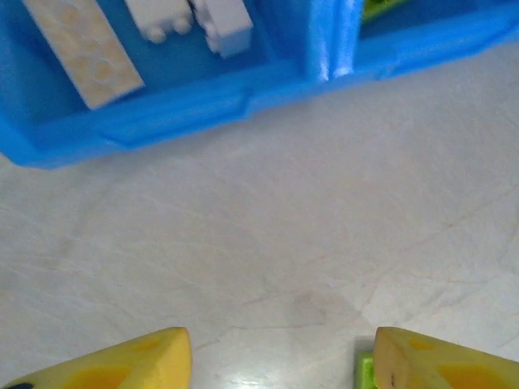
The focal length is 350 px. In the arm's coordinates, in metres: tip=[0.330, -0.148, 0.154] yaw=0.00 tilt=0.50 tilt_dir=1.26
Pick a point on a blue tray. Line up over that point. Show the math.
Blue tray: at (311, 49)
Spot straight below the gripper: (246, 272)
Error right in the image ≈ 0.025 m
Error up in the image ≈ 0.110 m
Image right, in the arm's axes = (cos(yaw), sin(yaw)) = (cos(0.00), sin(0.00)) = (1.000, 0.000)
Image up, in the arm's axes = (-sin(yaw), cos(yaw)) = (0.000, 1.000)
Move = error right × image right + error up × image up = 0.025 × (1.000, 0.000) + 0.110 × (0.000, 1.000) = (0.025, 0.110) m
Target = tip + move = (0.330, -0.148) + (0.025, 0.110) = (0.355, -0.038) m
Length of the move = √(0.025² + 0.110²) = 0.113 m
Lined up already (within 0.02 m)? 0.113 ≥ 0.02, so no
